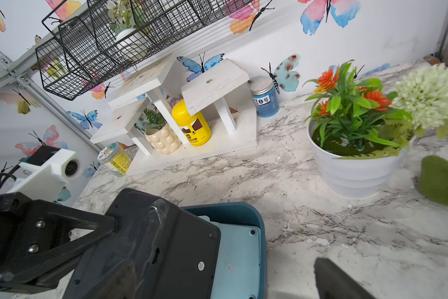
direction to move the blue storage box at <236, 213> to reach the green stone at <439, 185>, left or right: right
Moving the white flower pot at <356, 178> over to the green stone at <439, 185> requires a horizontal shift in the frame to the right.
